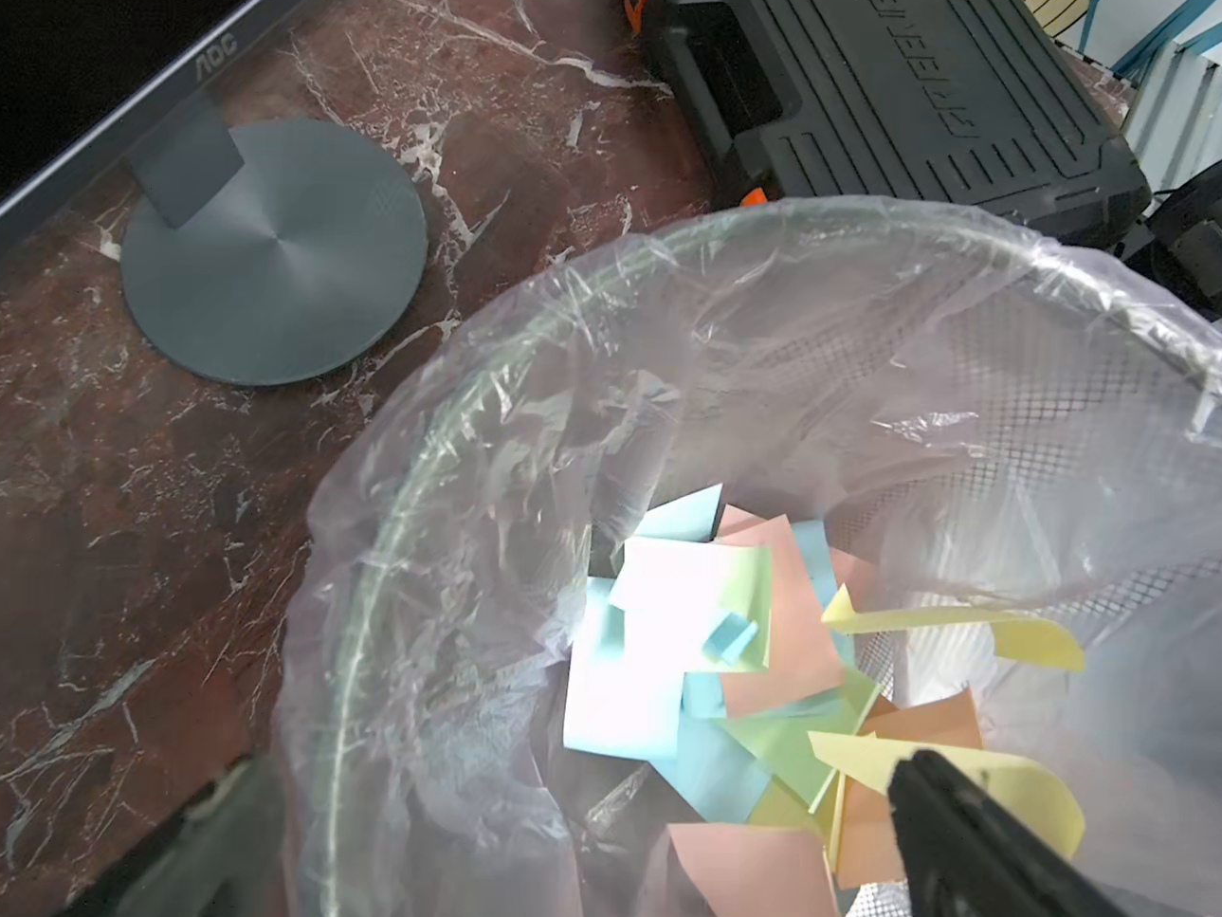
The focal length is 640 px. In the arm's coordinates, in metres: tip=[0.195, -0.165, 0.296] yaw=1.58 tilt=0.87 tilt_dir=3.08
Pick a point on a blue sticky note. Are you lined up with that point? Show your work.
Blue sticky note: at (716, 777)
Where the gripper would land if it went straight down: (545, 728)
Error right in the image ≈ 0.074 m
Error up in the image ≈ -0.019 m
Image right, in the arm's axes = (cos(yaw), sin(yaw)) = (cos(1.58), sin(1.58)) = (-0.009, 1.000)
Image up, in the arm's axes = (-sin(yaw), cos(yaw)) = (-1.000, -0.009)
Move = error right * image right + error up * image up = 0.074 * (-0.009, 1.000) + (-0.019) * (-1.000, -0.009) = (0.018, 0.074) m
Goal = tip + move = (0.195, -0.165) + (0.018, 0.074) = (0.213, -0.091) m
Distance to move = sqrt(0.018^2 + 0.074^2) = 0.076 m
Lined up (within 0.02 m)? 0.076 >= 0.02, so no
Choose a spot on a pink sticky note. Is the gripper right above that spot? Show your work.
Pink sticky note: at (805, 669)
Where the gripper would land if it went straight down: (545, 728)
Error right in the image ≈ 0.105 m
Error up in the image ≈ 0.021 m
Image right, in the arm's axes = (cos(yaw), sin(yaw)) = (cos(1.58), sin(1.58)) = (-0.009, 1.000)
Image up, in the arm's axes = (-sin(yaw), cos(yaw)) = (-1.000, -0.009)
Move = error right * image right + error up * image up = 0.105 * (-0.009, 1.000) + 0.021 * (-1.000, -0.009) = (-0.022, 0.105) m
Goal = tip + move = (0.195, -0.165) + (-0.022, 0.105) = (0.173, -0.060) m
Distance to move = sqrt((-0.022)^2 + 0.105^2) = 0.107 m
Lined up (within 0.02 m)? 0.107 >= 0.02, so no
